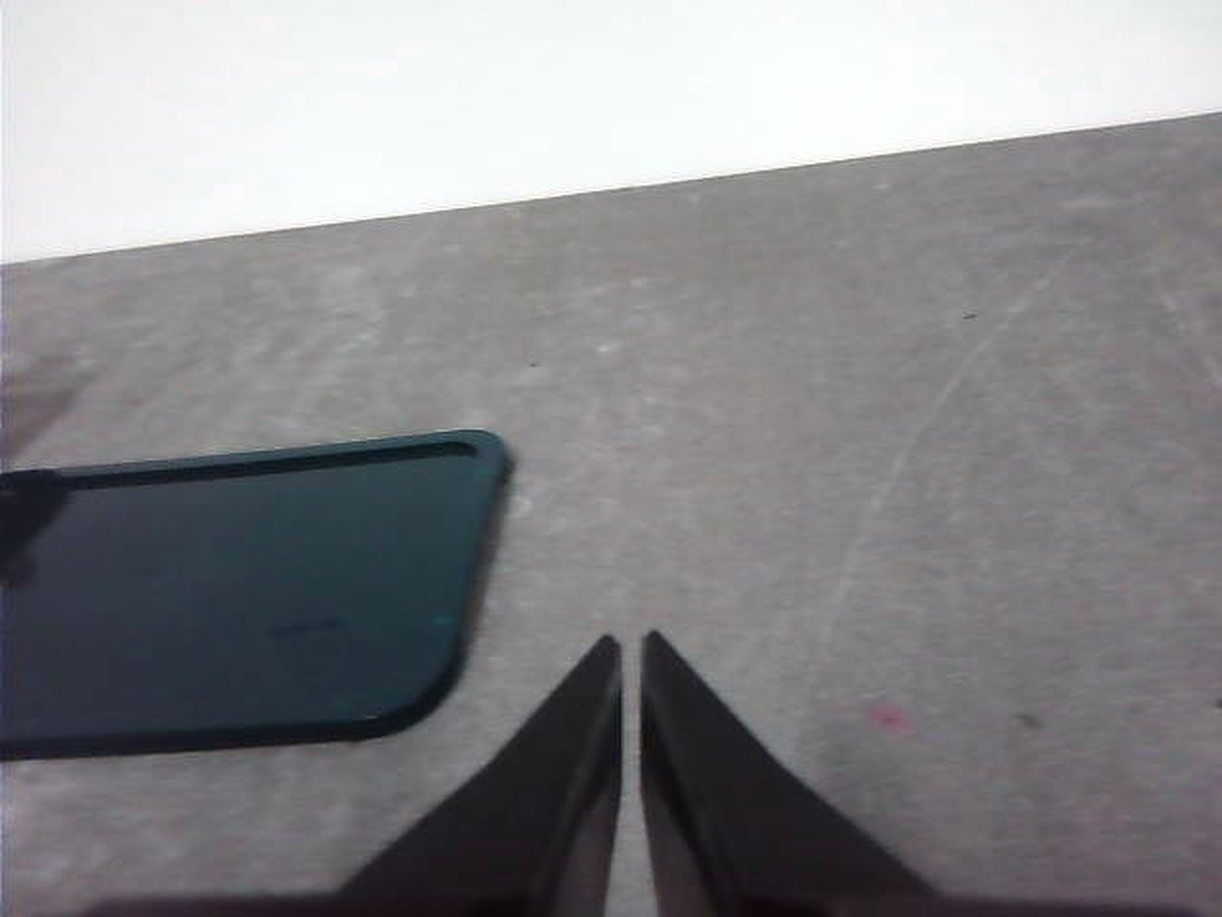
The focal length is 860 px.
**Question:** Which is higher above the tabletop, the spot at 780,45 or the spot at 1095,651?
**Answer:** the spot at 780,45

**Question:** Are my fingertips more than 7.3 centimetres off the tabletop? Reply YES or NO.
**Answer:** YES

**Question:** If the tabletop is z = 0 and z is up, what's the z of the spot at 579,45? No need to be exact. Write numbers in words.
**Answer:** eleven centimetres

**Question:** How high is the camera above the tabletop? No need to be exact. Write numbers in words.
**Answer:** twenty-one centimetres

